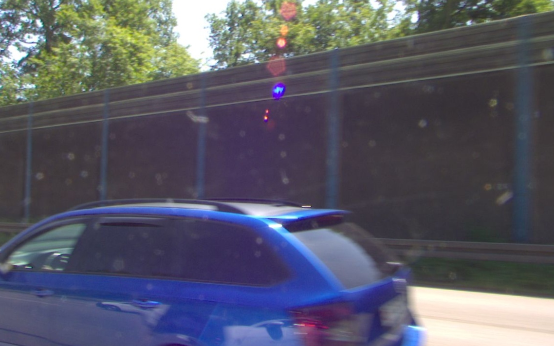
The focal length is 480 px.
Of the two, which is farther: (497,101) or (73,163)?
(73,163)

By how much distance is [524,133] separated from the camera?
32.7 feet

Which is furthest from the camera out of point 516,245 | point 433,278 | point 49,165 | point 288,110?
point 49,165

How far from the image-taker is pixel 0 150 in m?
18.2

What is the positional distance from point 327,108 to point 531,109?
14.1 feet

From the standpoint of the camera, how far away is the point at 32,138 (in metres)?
17.3

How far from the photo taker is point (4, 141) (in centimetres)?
1810

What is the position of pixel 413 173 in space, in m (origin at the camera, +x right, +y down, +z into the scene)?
(2.98, 0.00, 10.82)

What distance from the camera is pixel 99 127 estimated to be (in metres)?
15.6

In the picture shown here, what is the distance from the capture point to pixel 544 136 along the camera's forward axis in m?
9.71

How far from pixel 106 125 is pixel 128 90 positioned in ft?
4.61

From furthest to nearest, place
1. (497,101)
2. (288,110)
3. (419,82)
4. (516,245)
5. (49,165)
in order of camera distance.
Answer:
(49,165) → (288,110) → (419,82) → (497,101) → (516,245)

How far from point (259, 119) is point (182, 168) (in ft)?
9.29

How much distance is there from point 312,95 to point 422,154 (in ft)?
10.1

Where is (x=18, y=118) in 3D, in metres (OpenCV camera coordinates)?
(-10.00, -2.05, 17.90)

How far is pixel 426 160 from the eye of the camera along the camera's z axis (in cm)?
1069

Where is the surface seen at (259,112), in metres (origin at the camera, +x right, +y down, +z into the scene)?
(-0.48, -1.54, 12.78)

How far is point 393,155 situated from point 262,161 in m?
3.39

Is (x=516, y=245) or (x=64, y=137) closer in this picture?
(x=516, y=245)

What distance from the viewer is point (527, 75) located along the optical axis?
10024mm

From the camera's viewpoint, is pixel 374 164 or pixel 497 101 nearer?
pixel 497 101

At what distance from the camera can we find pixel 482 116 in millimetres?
10281

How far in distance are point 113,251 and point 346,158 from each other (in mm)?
9048
